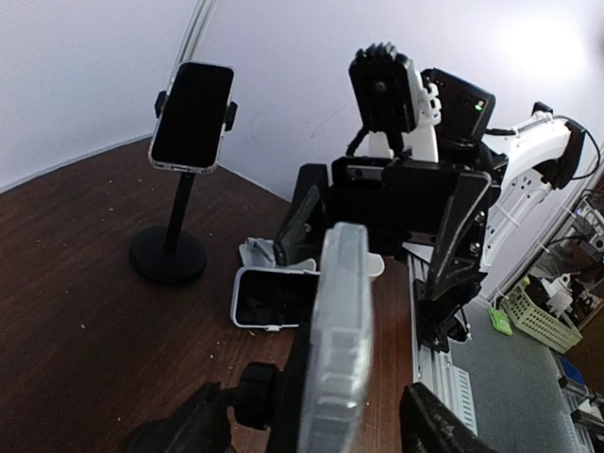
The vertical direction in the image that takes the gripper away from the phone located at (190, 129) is down.
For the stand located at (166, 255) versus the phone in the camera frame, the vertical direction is down.
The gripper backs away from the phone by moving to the right.
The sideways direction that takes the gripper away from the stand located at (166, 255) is right.
